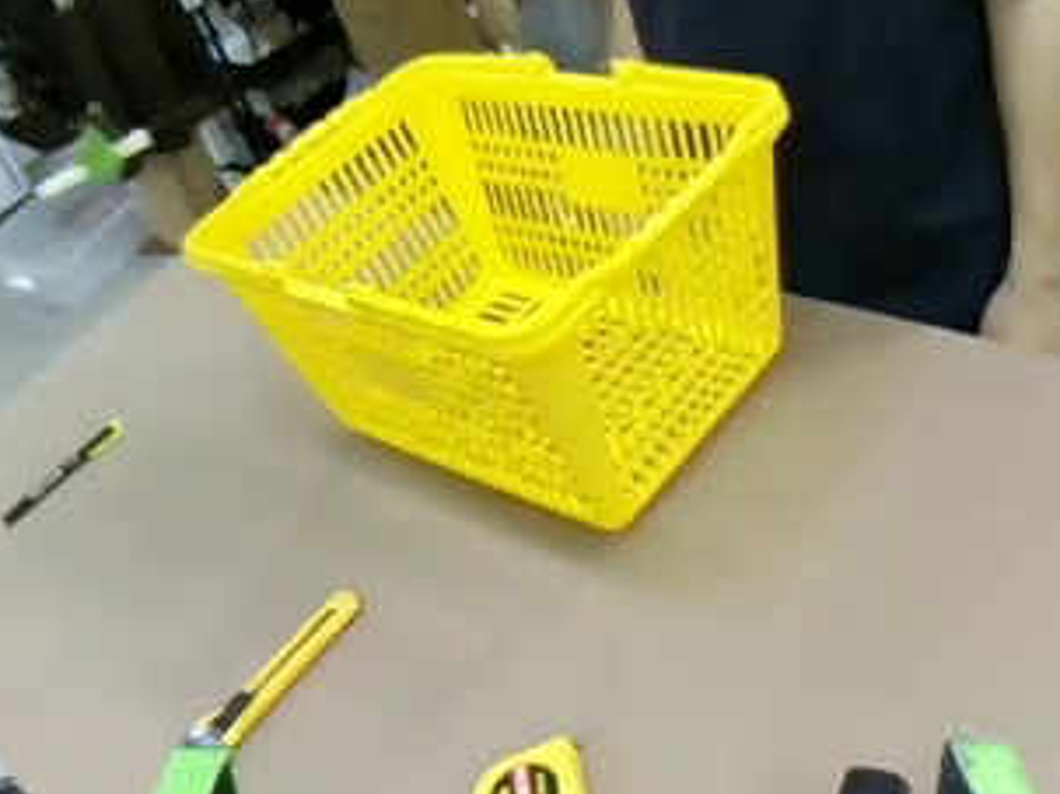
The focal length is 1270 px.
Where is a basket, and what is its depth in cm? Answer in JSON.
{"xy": [512, 257], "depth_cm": 99.5}
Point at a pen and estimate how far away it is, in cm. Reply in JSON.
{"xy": [106, 438], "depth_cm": 104.1}
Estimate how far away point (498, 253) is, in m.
1.00
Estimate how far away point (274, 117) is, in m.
3.44
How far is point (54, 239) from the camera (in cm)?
350.3
